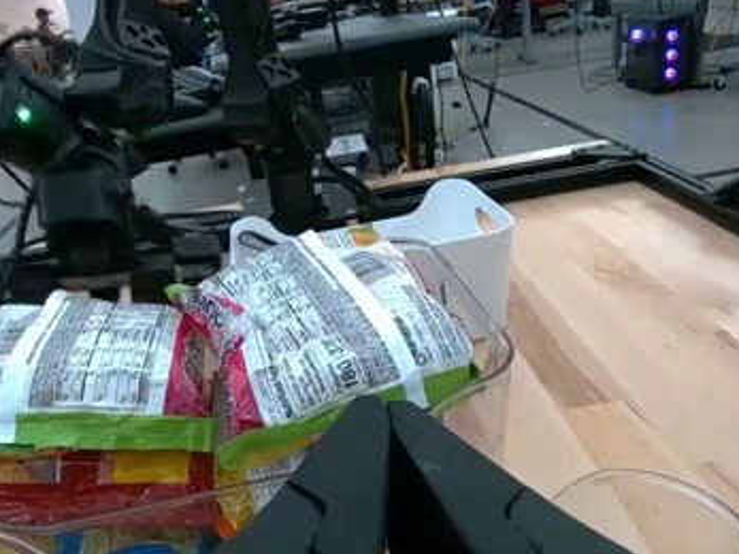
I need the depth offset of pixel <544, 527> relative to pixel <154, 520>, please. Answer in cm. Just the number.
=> -20.3
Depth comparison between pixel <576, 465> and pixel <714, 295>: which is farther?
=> pixel <714, 295>
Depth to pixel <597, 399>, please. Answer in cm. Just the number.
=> 42.1
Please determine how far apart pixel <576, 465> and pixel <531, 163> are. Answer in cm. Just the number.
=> 52.1
